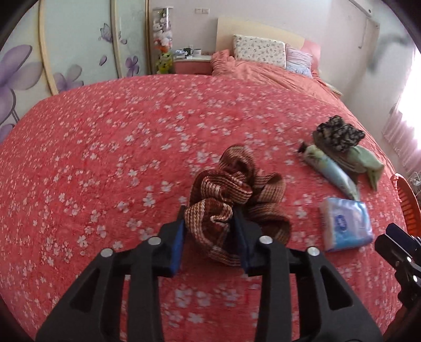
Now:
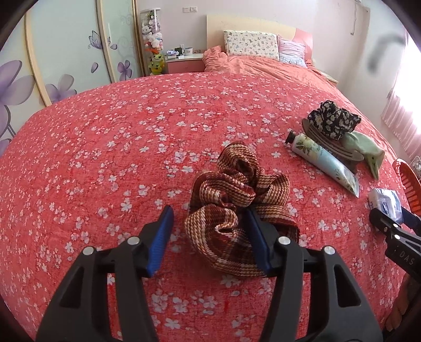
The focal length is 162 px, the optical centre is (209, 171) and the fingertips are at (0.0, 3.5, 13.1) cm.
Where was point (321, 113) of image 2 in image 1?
[329, 127]
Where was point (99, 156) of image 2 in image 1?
[116, 150]
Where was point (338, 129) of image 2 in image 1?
[344, 143]
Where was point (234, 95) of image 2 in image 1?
[249, 103]
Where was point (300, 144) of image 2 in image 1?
[311, 154]
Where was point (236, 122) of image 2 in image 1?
[253, 129]
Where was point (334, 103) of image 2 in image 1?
[342, 118]
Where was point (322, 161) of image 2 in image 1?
[329, 171]
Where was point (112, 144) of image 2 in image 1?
[131, 139]
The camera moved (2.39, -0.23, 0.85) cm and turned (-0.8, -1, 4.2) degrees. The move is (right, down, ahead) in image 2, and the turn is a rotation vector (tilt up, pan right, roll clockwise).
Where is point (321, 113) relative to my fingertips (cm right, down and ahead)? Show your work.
Match in image 1: (329, 127)
Lens distortion: too large to triangulate
Estimated depth ≈ 18.0 cm
Right of the camera ≈ 16.0 cm
Down from the camera ≈ -8.3 cm
From the fingertips = (right, down, depth) - fingertips = (16.0, -8.3, 18.0) - (0.0, 3.5, 13.1) = (16.0, -11.8, 4.9) cm
Is that point where the fingertips would close? no
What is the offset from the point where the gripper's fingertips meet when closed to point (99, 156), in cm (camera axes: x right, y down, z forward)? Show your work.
Match in image 1: (116, 150)
Lens distortion: too large to triangulate
Estimated depth ≈ 16.2 cm
Right of the camera ≈ -13.3 cm
Down from the camera ≈ -1.8 cm
From the fingertips = (right, down, depth) - fingertips = (-13.3, -1.8, 16.2) - (0.0, 3.5, 13.1) = (-13.3, -5.3, 3.1) cm
Is that point where the fingertips would close? no
